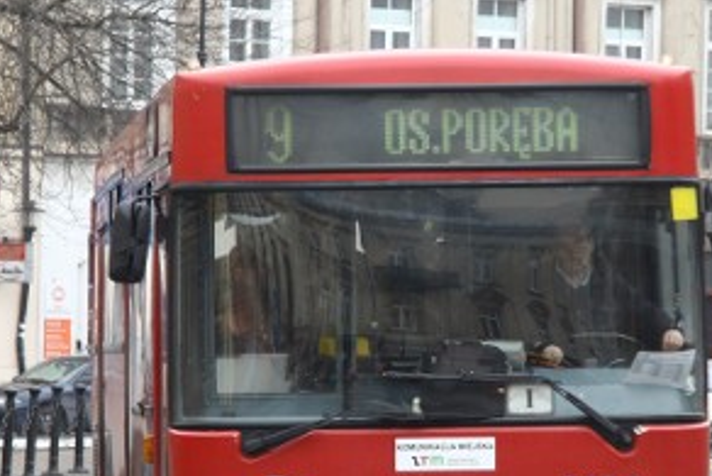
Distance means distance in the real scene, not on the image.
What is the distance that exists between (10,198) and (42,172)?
0.97 metres

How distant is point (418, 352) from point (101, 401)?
6.15 metres

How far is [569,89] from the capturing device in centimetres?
1315

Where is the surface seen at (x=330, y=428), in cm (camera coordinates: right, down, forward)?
(-11, 79, 1259)

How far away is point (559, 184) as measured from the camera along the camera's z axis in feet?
42.6

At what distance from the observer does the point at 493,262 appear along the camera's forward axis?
1284 cm

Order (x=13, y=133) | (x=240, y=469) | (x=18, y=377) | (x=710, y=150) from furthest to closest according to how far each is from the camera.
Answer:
(x=710, y=150) → (x=18, y=377) → (x=13, y=133) → (x=240, y=469)

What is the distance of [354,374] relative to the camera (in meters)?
12.7

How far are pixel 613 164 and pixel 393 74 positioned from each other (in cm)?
103

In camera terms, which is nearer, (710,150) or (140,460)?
(140,460)

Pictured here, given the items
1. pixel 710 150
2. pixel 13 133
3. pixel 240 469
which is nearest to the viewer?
pixel 240 469

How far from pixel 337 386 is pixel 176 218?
3.34 feet

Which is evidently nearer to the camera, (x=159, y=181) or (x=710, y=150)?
(x=159, y=181)

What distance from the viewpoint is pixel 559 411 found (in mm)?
12785

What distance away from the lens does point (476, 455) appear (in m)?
12.7

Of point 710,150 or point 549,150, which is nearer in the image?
point 549,150

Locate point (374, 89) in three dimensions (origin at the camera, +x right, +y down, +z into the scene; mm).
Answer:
(79, -645, 13087)

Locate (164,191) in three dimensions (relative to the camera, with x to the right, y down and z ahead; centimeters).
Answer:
(-84, -20, 1319)

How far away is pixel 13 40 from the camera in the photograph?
3566 cm

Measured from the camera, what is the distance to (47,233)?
5333 cm

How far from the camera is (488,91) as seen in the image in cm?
1314

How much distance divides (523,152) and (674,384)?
1189 mm

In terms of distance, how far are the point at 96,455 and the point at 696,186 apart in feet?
23.4
